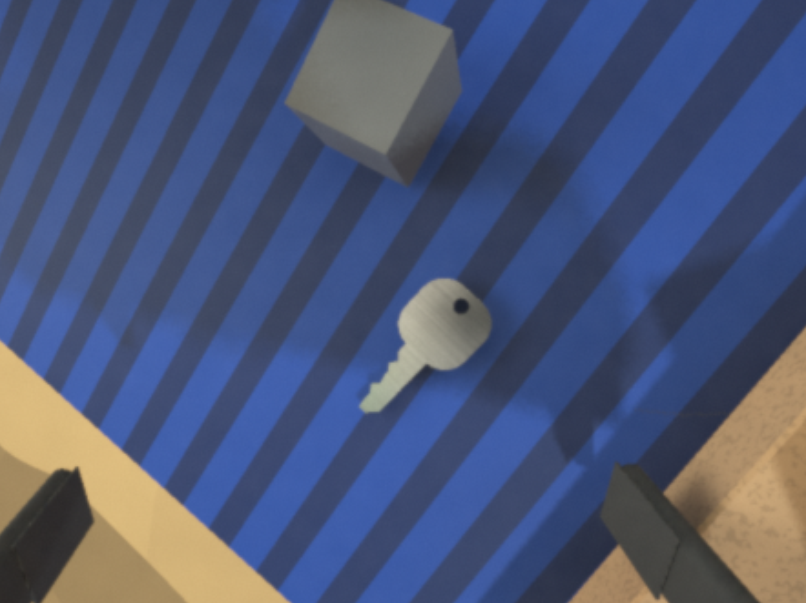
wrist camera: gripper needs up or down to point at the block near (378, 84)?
up
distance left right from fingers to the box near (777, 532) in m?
0.077 metres right
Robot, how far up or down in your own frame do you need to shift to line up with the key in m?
0.022 metres up
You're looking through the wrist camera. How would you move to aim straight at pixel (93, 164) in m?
0.081 metres left, 0.060 metres up
